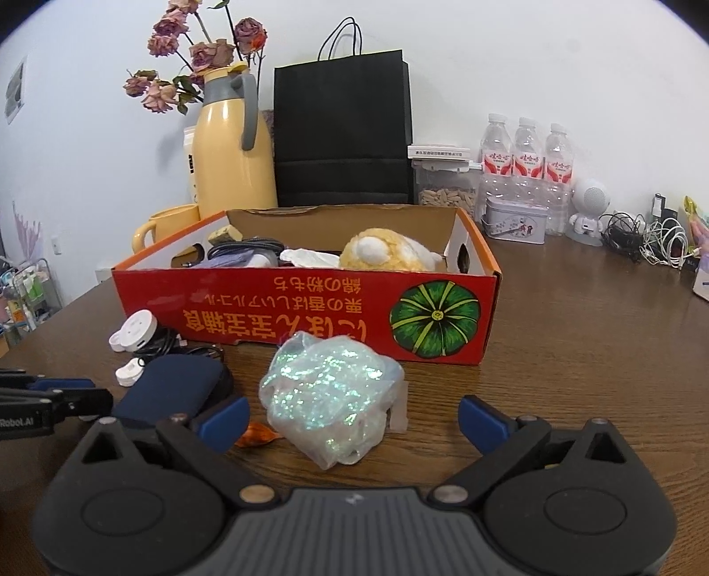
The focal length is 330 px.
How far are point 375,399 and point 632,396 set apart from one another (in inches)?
8.14

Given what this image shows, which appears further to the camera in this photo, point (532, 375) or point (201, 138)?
point (201, 138)

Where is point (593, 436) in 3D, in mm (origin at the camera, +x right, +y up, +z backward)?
(65, -32, -69)

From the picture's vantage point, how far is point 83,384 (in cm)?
17.1

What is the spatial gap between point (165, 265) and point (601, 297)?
0.514 meters

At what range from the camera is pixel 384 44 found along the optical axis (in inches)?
19.37

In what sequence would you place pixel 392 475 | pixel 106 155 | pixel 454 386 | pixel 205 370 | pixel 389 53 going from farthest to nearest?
pixel 106 155, pixel 389 53, pixel 454 386, pixel 205 370, pixel 392 475

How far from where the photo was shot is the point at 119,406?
153 millimetres

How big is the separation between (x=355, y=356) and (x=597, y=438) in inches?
4.25

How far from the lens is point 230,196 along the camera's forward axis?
47.0 cm

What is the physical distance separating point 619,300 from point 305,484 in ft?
1.329

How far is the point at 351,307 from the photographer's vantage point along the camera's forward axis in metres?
0.218

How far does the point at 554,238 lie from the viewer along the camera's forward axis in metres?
0.534

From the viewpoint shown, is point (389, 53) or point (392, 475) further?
point (389, 53)

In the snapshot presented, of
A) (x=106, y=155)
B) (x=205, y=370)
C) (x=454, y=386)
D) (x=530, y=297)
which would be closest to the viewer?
(x=205, y=370)

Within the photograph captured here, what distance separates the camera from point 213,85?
1.309 ft

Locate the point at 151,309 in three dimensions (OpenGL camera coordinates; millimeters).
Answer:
(-184, 9, -256)

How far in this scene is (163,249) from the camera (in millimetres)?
317

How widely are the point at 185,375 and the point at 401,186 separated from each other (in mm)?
477

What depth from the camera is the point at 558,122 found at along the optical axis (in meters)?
0.478

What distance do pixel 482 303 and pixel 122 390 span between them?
0.906 ft

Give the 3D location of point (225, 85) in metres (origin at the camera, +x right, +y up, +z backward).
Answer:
(-0.208, 0.375, -0.399)

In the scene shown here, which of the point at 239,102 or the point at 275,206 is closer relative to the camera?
the point at 239,102
